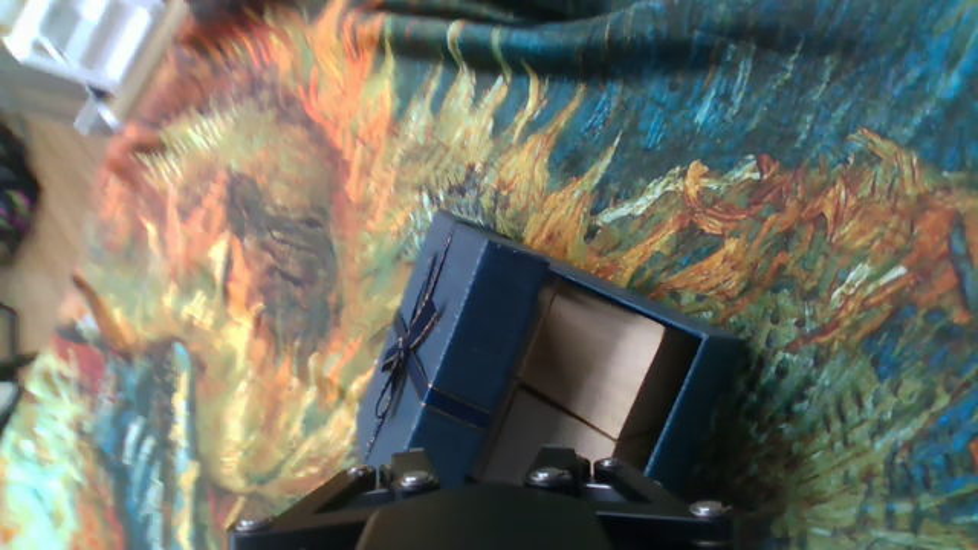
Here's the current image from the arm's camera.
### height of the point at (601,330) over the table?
About 5.8 centimetres

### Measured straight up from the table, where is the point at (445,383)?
About 12.0 centimetres

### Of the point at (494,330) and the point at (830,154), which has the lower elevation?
The point at (830,154)

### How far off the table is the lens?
About 37.2 centimetres

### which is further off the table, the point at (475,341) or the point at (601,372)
The point at (475,341)

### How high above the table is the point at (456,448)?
About 11.0 centimetres

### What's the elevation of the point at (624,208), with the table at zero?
About 0.0 centimetres

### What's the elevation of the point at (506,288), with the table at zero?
About 11.3 centimetres

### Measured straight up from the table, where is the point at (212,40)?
About 2.2 centimetres

